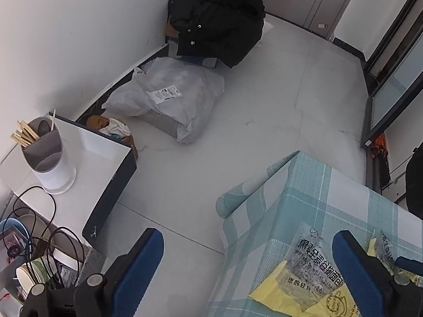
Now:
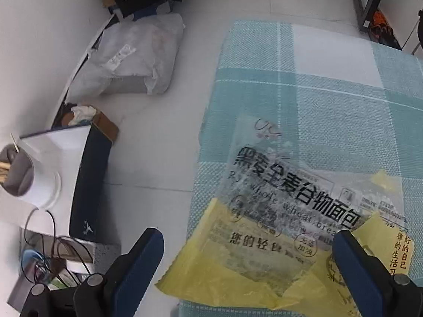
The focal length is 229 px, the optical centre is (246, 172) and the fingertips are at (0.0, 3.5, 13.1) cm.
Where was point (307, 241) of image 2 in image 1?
[319, 288]
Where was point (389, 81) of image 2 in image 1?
[372, 219]
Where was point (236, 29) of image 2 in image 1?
[301, 162]
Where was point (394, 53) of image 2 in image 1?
[380, 200]
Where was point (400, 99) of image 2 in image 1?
[374, 230]
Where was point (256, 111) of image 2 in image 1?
[305, 220]
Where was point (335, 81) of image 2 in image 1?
[344, 213]
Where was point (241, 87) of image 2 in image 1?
[299, 204]
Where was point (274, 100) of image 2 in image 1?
[313, 217]
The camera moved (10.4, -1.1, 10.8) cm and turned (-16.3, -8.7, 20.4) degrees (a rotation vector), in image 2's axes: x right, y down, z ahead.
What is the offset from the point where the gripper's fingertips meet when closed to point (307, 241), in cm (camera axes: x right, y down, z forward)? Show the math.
Match in image 1: (319, 288)
Lens distortion: too large to triangulate
Depth by eye ≈ 10.5 cm
Right of the camera ≈ 3.0 cm
Down from the camera ≈ 3.4 cm
From the fingertips = (right, down, depth) - fingertips = (3.0, 3.4, 10.5) - (0.0, 3.5, 13.1) = (3.0, -0.1, -2.6) cm
Would closing now pinch that exact spot? maybe
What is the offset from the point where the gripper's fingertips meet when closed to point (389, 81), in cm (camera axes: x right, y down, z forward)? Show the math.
Match in image 1: (372, 219)
Lens distortion: significant, but it mostly cancels in the depth
Without the rotation = (372, 219) rotated by (16.3, 8.7, -20.4) degrees = (421, 97)
Disparity in x = 421 - 389 = 32 px
Pixels from centre = 421 - 246 = 175 px
Depth = (focal length * move right - pixels from centre * move ahead) / disparity = (229 * 10.4 - 175 * 10.8) / 32 = (2381.6 - 1890) / 32 = 491.6 / 32 = 15.4 cm
Right of the camera ≈ 12.2 cm
Down from the camera ≈ -7.6 cm
From the fingertips = (right, down, depth) - fingertips = (12.2, -7.6, 15.4) - (0.0, 3.5, 13.1) = (12.2, -11.1, 2.3) cm
Would closing now pinch that exact spot? no
